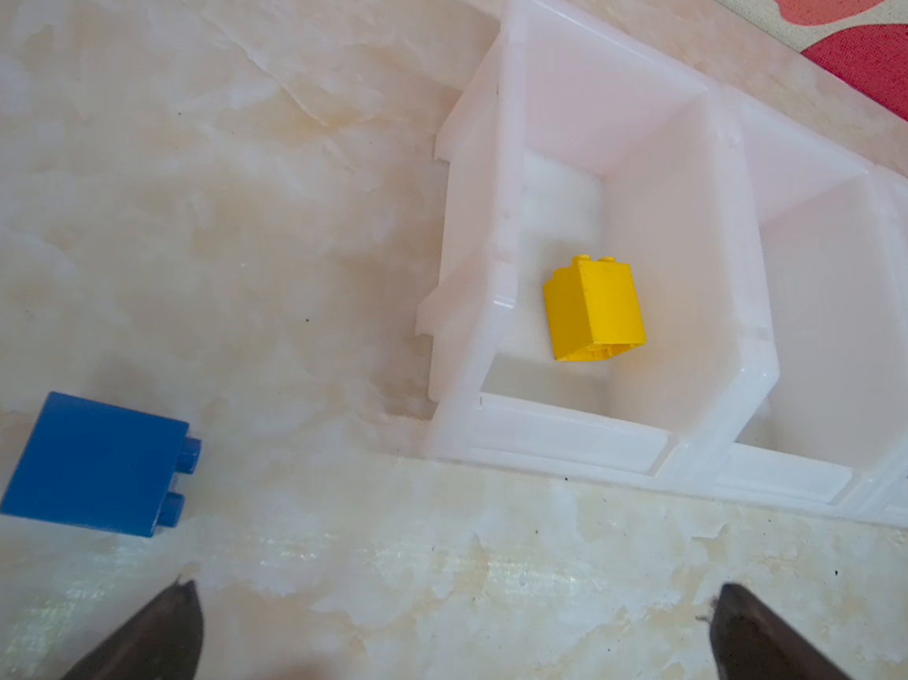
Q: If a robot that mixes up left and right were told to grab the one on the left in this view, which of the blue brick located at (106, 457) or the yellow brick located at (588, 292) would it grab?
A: the yellow brick
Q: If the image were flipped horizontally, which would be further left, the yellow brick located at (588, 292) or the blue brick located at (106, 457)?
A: the yellow brick
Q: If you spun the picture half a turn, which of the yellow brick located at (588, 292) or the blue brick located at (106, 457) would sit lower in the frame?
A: the yellow brick
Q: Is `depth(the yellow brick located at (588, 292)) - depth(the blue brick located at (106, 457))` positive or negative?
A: positive
